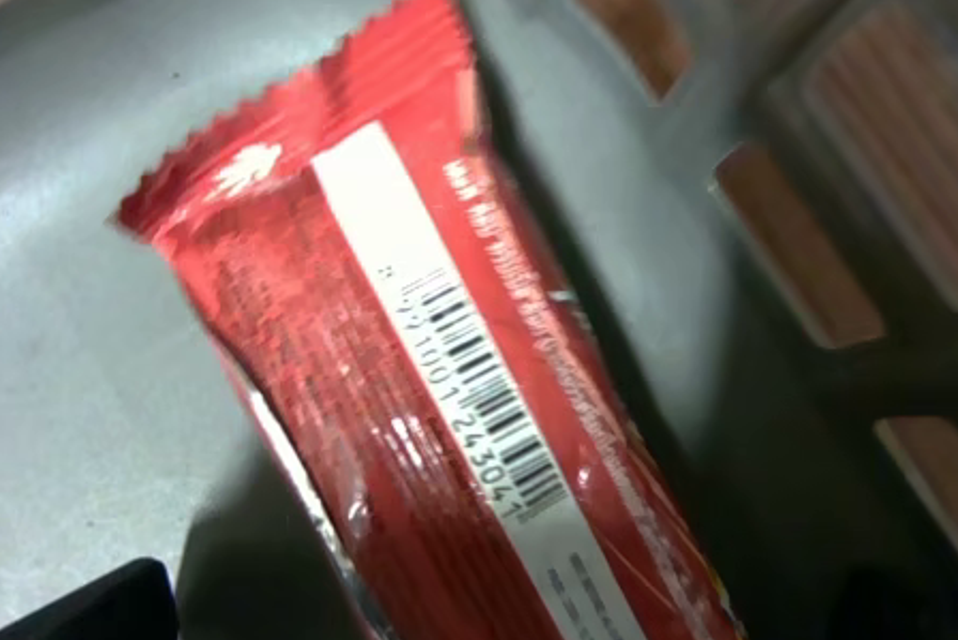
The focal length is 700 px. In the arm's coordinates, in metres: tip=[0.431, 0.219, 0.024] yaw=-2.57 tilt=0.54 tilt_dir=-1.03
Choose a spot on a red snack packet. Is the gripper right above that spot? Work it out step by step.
Red snack packet: pixel (334, 219)
Where the gripper would land: (492, 602)
Error right in the picture ≈ -0.019 m
Error up in the picture ≈ 0.048 m
Picture right, in the arm's axes = (cos(yaw), sin(yaw)) = (cos(-2.57), sin(-2.57)) = (-0.841, -0.541)
Picture up, in the arm's axes = (-sin(yaw), cos(yaw)) = (0.541, -0.841)
Move = error right * picture right + error up * picture up = -0.019 * (-0.841, -0.541) + 0.048 * (0.541, -0.841) = (0.042, -0.030) m
Target = tip + move = (0.431, 0.219) + (0.042, -0.030) = (0.473, 0.189) m
Distance to move = sqrt(0.042^2 + (-0.030)^2) = 0.052 m
Lined up (within 0.02 m)? 0.052 >= 0.02, so no
